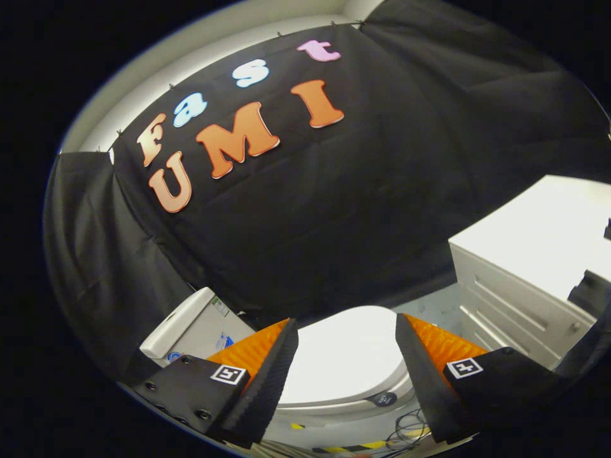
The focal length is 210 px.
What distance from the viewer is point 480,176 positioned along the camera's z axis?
0.758 metres

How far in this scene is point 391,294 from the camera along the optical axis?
3.788 ft

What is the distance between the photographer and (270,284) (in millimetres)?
1223

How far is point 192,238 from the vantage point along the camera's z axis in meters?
1.187

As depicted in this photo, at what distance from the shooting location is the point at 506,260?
8.84 inches

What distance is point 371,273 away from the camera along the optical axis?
1.115m

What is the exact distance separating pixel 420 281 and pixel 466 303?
76.2cm

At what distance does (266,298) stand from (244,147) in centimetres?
103.3

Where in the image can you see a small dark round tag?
[386,399]

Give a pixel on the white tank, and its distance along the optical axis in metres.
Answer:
(193, 325), 0.489 metres

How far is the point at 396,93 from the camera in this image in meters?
0.793

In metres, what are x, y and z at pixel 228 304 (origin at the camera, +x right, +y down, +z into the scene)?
(-0.578, 0.603, 1.349)

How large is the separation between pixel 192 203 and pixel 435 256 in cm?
147.4

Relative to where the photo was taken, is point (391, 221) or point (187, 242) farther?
point (187, 242)

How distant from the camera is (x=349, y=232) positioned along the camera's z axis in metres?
1.052

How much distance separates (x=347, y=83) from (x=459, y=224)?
1109 mm

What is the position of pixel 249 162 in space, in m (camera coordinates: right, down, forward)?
(-0.305, -0.393, 1.015)

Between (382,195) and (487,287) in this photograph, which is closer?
(487,287)

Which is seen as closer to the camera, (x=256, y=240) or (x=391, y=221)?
(x=391, y=221)
